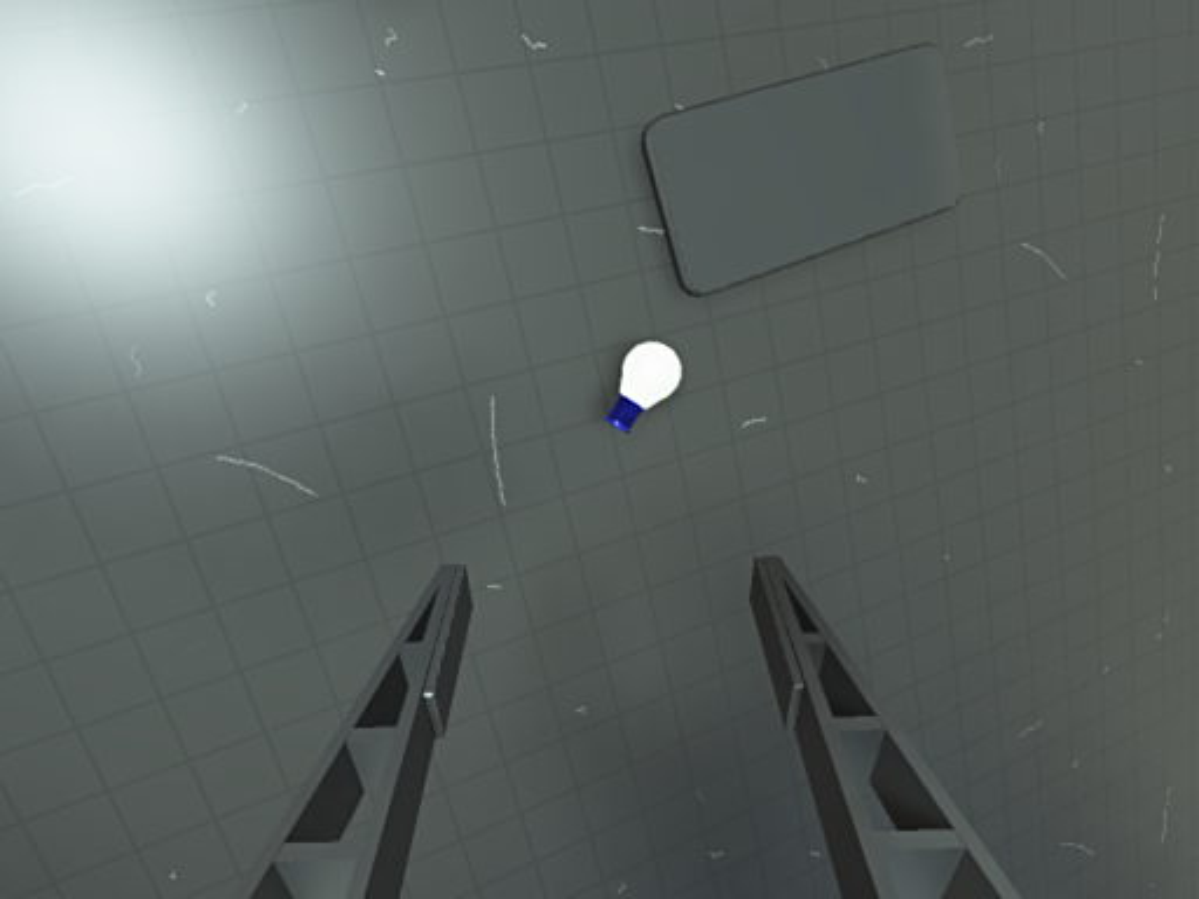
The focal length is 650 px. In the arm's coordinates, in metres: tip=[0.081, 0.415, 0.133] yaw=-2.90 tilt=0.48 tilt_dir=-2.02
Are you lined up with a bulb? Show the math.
Bulb: at (645, 382)
Spot straight below the gripper: (506, 468)
Offset right in the picture: about 0.052 m
Offset up in the picture: about 0.032 m
Picture right, in the arm's axes = (cos(yaw), sin(yaw)) = (cos(-2.90), sin(-2.90)) = (-0.971, -0.239)
Picture up, in the arm's axes = (-sin(yaw), cos(yaw)) = (0.239, -0.971)
Move = offset right * picture right + offset up * picture up = 0.052 * (-0.971, -0.239) + 0.032 * (0.239, -0.971) = (-0.043, -0.043) m
New position = tip + move = (0.081, 0.415) + (-0.043, -0.043) = (0.038, 0.372) m
Distance to move = sqrt((-0.043)^2 + (-0.043)^2) = 0.061 m
Lined up (within 0.02 m)? 0.061 >= 0.02, so no
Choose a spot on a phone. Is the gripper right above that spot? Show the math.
Phone: at (802, 167)
Spot straight below the gripper: (506, 468)
Offset right in the picture: about 0.130 m
Offset up in the picture: about 0.117 m
Picture right, in the arm's axes = (cos(yaw), sin(yaw)) = (cos(-2.90), sin(-2.90)) = (-0.971, -0.239)
Picture up, in the arm's axes = (-sin(yaw), cos(yaw)) = (0.239, -0.971)
Move = offset right * picture right + offset up * picture up = 0.130 * (-0.971, -0.239) + 0.117 * (0.239, -0.971) = (-0.098, -0.145) m
New position = tip + move = (0.081, 0.415) + (-0.098, -0.145) = (-0.017, 0.270) m
Distance to move = sqrt((-0.098)^2 + (-0.145)^2) = 0.175 m
Lined up (within 0.02 m)? 0.175 >= 0.02, so no
